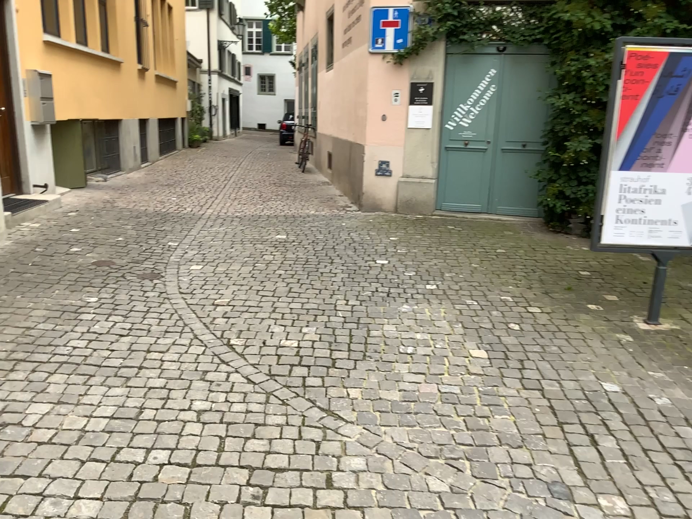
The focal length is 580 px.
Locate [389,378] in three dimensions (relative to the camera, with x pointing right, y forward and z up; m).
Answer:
(0.27, 3.20, -0.66)

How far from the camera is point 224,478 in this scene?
227 centimetres

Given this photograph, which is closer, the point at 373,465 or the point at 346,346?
the point at 373,465

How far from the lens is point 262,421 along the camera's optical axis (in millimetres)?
2703

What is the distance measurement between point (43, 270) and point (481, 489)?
3.87m

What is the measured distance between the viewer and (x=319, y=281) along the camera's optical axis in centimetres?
484

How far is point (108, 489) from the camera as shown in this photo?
2.15 meters

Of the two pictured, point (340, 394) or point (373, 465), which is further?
point (340, 394)

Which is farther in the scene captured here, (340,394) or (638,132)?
(638,132)

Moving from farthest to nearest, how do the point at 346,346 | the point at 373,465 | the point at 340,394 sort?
the point at 346,346
the point at 340,394
the point at 373,465

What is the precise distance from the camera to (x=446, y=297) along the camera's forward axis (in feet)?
14.9

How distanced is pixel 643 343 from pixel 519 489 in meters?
2.01

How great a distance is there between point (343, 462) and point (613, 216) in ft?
8.76

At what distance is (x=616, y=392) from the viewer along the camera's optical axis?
10.4 feet

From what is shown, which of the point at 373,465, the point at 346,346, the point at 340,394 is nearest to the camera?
the point at 373,465

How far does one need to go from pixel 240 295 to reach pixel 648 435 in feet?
9.45

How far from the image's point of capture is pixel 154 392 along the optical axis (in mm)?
2895

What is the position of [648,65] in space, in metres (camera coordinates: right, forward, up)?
(1.98, 3.68, 1.25)

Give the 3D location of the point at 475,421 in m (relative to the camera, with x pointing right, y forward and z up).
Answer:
(0.66, 2.82, -0.79)

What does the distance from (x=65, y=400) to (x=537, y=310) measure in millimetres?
3209

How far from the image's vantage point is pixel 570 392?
10.4ft

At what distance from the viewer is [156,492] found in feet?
7.07

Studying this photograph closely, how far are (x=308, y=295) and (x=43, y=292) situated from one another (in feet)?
6.33
